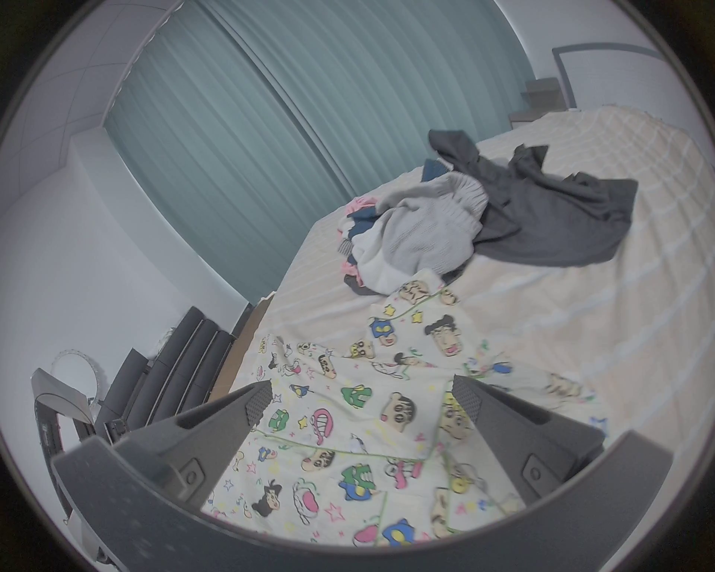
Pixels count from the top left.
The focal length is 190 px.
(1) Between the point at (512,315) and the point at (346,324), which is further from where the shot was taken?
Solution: the point at (346,324)
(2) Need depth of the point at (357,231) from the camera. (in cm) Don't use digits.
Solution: thirty-nine centimetres
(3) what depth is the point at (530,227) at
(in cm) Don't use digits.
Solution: twenty-three centimetres
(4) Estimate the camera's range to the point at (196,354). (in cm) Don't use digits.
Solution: one hundred thirty-two centimetres
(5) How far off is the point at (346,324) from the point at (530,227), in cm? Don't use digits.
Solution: thirty-six centimetres
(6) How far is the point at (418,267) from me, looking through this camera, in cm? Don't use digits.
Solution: twenty-nine centimetres
